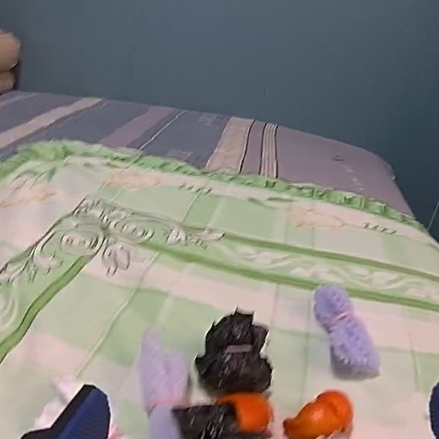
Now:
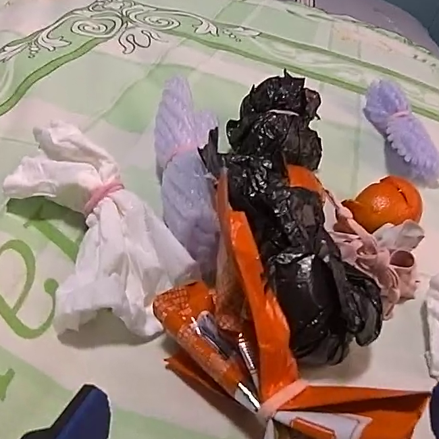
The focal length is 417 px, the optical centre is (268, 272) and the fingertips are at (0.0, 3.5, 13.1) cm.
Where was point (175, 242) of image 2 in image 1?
out of view
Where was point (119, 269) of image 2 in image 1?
out of view
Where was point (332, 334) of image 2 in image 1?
out of view
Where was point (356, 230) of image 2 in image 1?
out of view
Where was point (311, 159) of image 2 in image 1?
[262, 382]
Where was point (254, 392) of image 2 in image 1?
out of view
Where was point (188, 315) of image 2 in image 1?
out of view
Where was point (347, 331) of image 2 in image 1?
out of view
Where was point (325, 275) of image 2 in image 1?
out of view
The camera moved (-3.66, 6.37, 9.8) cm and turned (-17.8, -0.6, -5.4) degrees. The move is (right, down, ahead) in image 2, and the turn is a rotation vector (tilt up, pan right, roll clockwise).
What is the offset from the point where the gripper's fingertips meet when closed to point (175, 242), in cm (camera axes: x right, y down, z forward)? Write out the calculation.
Match in image 1: out of view, so can't triangulate
Depth ≈ 18.9 cm
Right of the camera = (x − centre x) × depth / focal length = (175 − 268) × 18.9 / 417 = -4.2 cm
Down from the camera = (y − centre y) × depth / focal length = (242 − 272) × 18.9 / 417 = -1.4 cm
From the fingertips = (right, down, depth) − fingertips = (-4.2, -1.4, 18.9) − (0.0, 3.5, 13.1) = (-4.2, -4.9, 5.8) cm
Between the fingers? no
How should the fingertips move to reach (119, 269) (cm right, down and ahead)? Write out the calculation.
Match in image 1: out of view, so can't triangulate
Depth ≈ 17.9 cm
Right of the camera ≈ -6.7 cm
Down from the camera ≈ -0.1 cm
From the fingertips = (right, down, depth) − fingertips = (-6.7, -0.1, 17.9) − (0.0, 3.5, 13.1) = (-6.7, -3.6, 4.8) cm
Between the fingers? no
